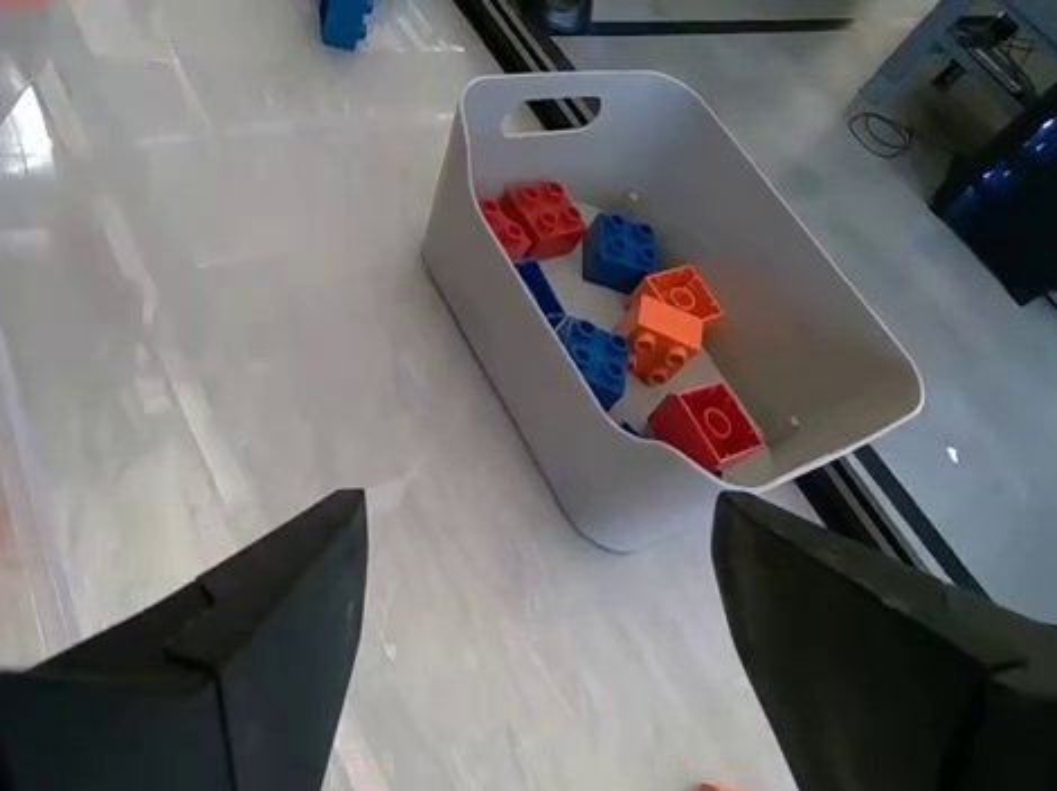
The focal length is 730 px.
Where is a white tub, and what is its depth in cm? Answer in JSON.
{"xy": [738, 338], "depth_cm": 35.7}
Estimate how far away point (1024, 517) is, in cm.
174.4
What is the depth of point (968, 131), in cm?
259.0
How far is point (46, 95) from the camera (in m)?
0.322
